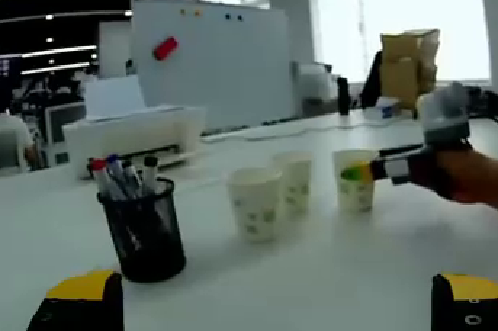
the white paper cup near (251, 186) max extent: 9.5 cm
the white paper cup near (251, 186) width, estimated: 5.5 cm
farther from lens, the cardboard box near (407, 70) or the pen holder: the cardboard box
